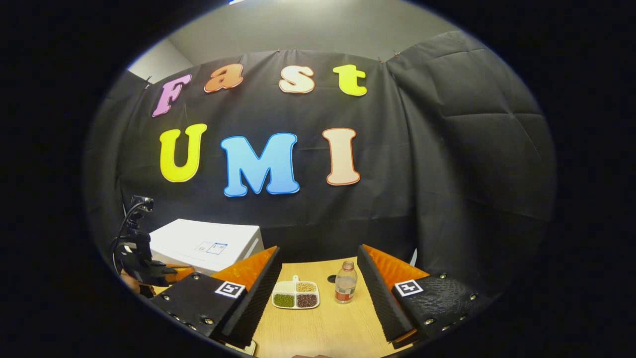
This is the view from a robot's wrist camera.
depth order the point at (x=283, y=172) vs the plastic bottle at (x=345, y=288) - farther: the point at (x=283, y=172)
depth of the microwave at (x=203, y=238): 14.0 inches
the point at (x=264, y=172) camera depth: 25.6 inches
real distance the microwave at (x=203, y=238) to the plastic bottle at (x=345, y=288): 17.1 inches
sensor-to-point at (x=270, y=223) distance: 26.3 inches
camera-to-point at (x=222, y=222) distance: 24.6 inches
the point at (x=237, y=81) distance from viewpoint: 22.7 inches
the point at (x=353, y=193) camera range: 28.1 inches
